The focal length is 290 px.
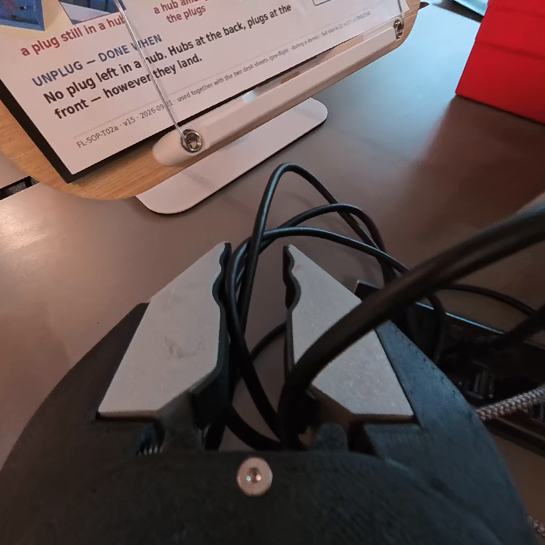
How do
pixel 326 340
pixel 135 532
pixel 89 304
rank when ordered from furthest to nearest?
pixel 89 304 > pixel 326 340 > pixel 135 532

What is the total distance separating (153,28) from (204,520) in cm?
19.6

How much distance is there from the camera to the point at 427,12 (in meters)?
0.465

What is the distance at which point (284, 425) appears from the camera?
0.260ft

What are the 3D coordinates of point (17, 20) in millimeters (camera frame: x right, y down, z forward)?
(-107, -105, 116)

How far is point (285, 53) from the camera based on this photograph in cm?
18.7

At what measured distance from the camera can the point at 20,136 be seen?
0.125 m

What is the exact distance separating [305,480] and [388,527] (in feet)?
0.044

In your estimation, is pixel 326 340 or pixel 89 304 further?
pixel 89 304

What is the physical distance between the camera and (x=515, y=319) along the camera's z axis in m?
0.198

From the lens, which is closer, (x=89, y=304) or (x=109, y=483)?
(x=109, y=483)

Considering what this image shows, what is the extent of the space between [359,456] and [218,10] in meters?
0.214

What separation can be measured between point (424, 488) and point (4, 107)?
0.191 meters

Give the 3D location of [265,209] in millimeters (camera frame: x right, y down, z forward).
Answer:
(-4, -28, 132)

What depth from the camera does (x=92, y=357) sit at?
0.239 feet

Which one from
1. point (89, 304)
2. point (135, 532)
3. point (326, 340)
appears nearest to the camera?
point (135, 532)

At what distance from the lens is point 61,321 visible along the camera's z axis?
199 millimetres

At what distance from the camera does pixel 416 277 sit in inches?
2.18

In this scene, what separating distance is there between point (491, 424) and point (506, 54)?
0.328 metres

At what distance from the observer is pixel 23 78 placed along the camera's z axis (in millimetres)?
121

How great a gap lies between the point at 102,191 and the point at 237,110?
8.7 centimetres

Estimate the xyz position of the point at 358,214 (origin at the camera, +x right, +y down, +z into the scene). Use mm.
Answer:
(63, -43, 220)
